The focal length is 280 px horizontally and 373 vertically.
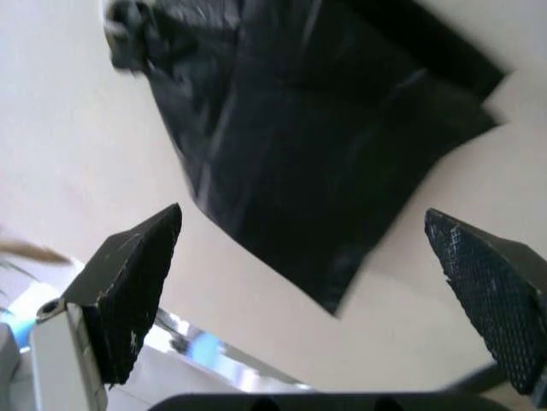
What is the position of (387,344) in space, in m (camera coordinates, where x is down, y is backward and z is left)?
(0.219, -0.592, -0.251)

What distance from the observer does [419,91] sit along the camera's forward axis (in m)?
0.282

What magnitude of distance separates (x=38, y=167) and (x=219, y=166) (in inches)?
15.44

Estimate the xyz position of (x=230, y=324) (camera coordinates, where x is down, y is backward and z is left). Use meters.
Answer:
(0.216, -0.690, 0.101)

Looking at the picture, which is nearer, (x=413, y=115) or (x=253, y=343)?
(x=413, y=115)

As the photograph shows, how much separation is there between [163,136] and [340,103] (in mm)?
274

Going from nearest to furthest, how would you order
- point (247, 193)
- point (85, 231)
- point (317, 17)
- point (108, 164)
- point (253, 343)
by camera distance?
point (317, 17) → point (247, 193) → point (108, 164) → point (85, 231) → point (253, 343)

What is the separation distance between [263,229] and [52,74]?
0.360 metres

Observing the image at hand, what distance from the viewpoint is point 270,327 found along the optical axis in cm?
65.6

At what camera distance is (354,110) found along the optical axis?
0.309 metres

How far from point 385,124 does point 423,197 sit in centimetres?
13.9

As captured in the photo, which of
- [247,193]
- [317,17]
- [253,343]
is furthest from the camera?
[253,343]

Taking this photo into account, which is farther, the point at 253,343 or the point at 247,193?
the point at 253,343

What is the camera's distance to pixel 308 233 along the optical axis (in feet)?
1.336

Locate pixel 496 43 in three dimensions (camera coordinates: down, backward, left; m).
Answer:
(-0.128, -0.283, -0.233)

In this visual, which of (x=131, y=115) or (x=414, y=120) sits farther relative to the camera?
(x=131, y=115)

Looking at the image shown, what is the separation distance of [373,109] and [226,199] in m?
0.220

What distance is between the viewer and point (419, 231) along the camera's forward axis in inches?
16.74

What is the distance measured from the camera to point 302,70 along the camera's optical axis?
302 mm

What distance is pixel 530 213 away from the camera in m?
0.370

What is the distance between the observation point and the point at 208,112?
35.2 cm

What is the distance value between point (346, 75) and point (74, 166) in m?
0.488

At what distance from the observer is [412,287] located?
0.489m
